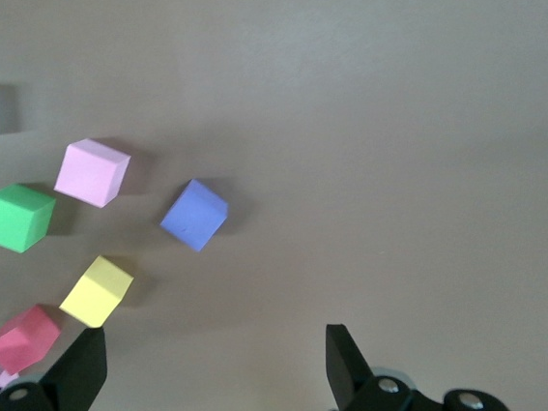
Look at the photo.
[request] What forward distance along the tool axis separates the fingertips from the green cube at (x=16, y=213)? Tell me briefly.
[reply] Approx. 29.8 centimetres.
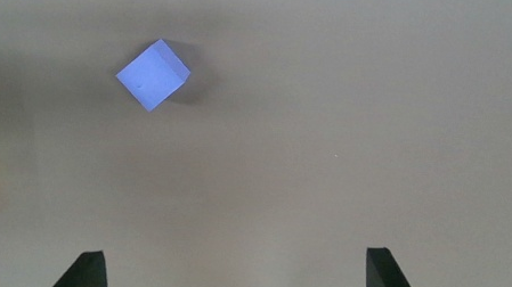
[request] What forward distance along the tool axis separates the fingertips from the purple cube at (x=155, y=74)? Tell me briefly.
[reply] Approx. 38.1 centimetres.
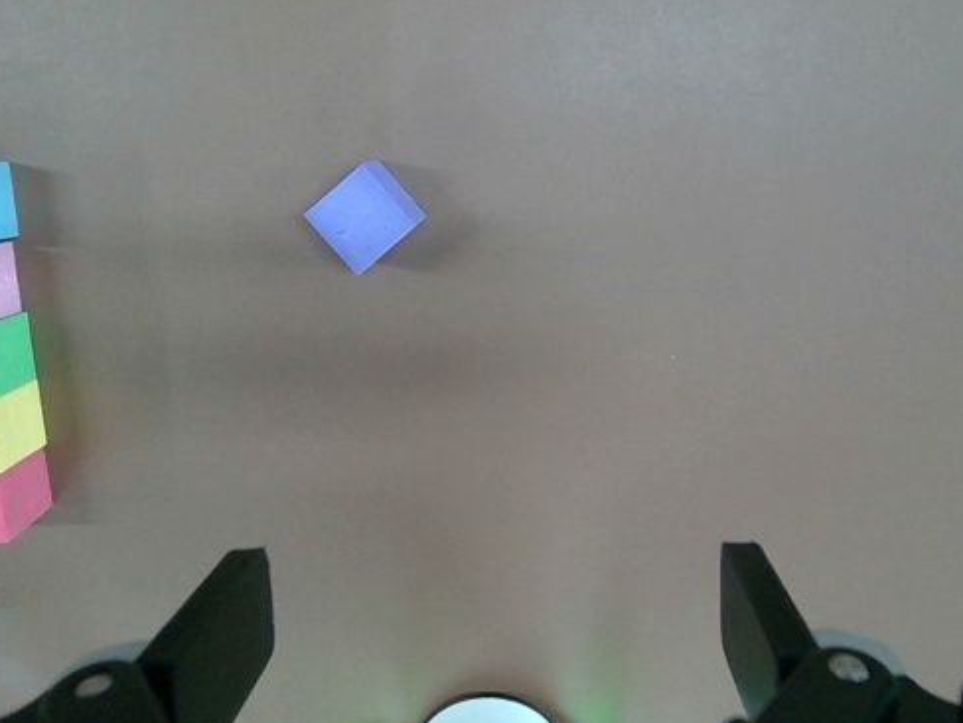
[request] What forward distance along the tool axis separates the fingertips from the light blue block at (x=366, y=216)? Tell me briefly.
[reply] Approx. 40.9 centimetres.
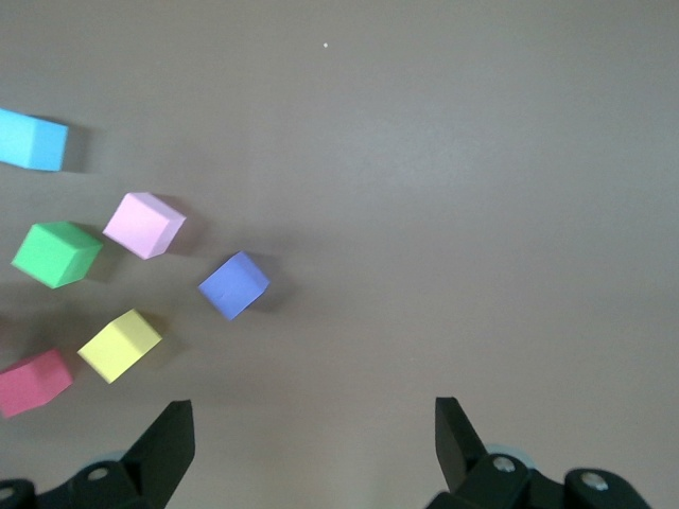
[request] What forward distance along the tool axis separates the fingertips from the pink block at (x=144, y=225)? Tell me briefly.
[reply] Approx. 35.6 centimetres.
